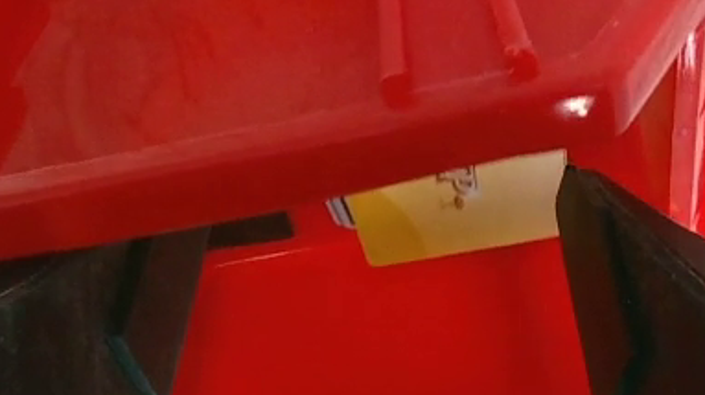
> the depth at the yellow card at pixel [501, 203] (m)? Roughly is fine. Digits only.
0.17
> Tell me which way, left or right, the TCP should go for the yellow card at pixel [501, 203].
right
